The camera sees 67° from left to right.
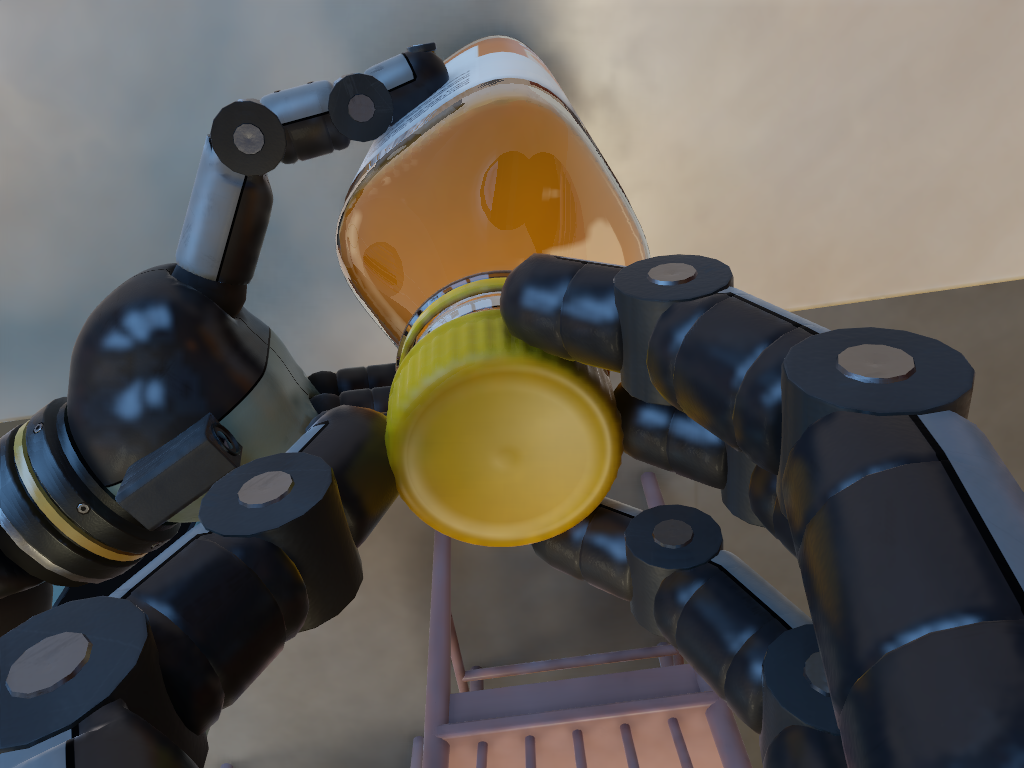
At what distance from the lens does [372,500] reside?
0.121 metres

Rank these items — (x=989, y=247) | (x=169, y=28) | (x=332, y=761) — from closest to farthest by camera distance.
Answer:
(x=169, y=28), (x=989, y=247), (x=332, y=761)

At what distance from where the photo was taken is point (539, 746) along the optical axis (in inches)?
39.88

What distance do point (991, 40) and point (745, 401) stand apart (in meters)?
0.335

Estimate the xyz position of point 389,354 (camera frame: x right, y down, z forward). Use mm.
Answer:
(-62, -15, 387)

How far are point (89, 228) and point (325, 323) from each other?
0.112m

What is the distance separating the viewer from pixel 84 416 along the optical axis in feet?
0.763

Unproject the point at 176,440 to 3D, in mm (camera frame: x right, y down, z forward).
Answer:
(-96, 16, 219)

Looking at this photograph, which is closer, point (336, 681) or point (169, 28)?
point (169, 28)

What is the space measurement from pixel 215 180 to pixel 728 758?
92.2 centimetres

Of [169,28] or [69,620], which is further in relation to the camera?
[169,28]

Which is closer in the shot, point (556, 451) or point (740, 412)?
point (740, 412)

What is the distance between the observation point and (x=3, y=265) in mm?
356

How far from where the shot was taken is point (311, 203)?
348 mm

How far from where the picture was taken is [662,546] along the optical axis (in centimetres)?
12.5

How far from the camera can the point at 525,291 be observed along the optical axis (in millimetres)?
115

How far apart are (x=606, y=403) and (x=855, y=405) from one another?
5.4 centimetres

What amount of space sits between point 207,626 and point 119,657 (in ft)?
0.035

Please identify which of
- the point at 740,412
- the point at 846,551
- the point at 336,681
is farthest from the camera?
the point at 336,681

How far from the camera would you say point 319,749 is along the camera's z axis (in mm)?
1704

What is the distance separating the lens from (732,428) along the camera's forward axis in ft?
0.291

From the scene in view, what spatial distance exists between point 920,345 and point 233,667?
0.088 metres

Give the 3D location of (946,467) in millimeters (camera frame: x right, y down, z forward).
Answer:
(35, 7, 61)
